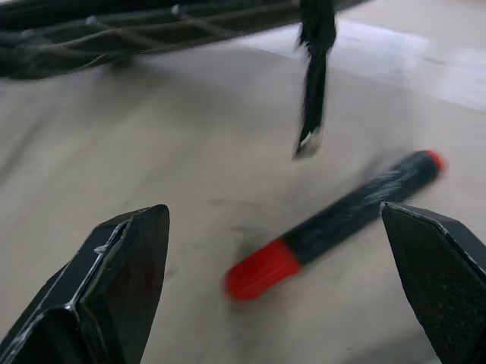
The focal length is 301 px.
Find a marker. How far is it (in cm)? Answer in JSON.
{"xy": [334, 223], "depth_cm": 13.8}
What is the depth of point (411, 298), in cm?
8.4
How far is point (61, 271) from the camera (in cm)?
6.2
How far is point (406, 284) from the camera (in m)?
0.086
